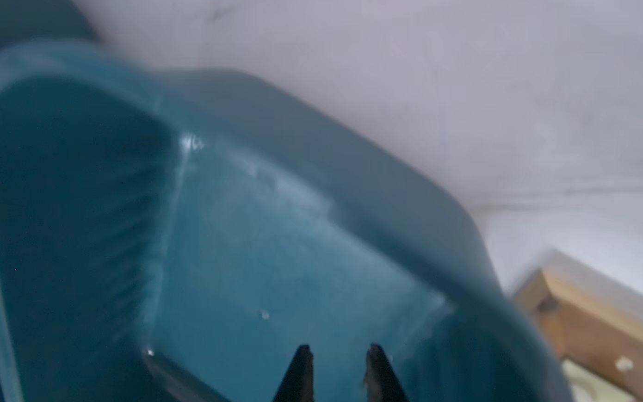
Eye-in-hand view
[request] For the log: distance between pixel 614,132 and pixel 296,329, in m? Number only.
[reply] 0.153
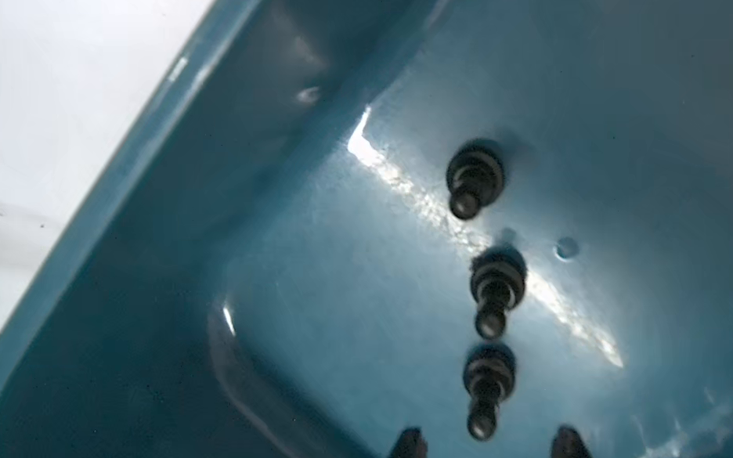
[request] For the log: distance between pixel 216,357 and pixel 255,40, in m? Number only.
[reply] 0.118
